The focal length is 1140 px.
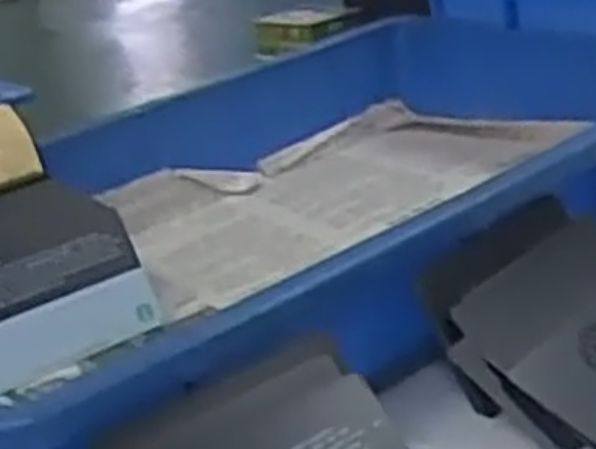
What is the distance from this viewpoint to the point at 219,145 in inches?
23.94

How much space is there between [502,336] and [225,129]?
265 mm

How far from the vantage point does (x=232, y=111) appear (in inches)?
23.94

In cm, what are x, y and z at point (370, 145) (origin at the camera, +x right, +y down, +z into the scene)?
(4.1, -4.4, 64.2)

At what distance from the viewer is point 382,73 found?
2.161ft

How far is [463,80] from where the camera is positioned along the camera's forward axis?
630 millimetres

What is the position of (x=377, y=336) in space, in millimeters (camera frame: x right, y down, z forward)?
(28, 39, 393)

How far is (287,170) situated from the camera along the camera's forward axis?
2.049 ft

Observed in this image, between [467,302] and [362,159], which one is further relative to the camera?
[362,159]

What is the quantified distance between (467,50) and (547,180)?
21.2cm

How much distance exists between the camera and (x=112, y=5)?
113.5cm

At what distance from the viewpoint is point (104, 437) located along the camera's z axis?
0.33 m

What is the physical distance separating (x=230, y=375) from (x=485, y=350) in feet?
0.29

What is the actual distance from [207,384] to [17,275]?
0.15 metres

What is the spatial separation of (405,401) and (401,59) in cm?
29.2

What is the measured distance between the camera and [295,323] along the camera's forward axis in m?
0.37

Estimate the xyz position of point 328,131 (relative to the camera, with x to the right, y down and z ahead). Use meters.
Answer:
(0.017, -0.052, 0.640)

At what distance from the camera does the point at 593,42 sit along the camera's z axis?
56.3 centimetres

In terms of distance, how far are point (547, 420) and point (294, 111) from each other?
0.31m
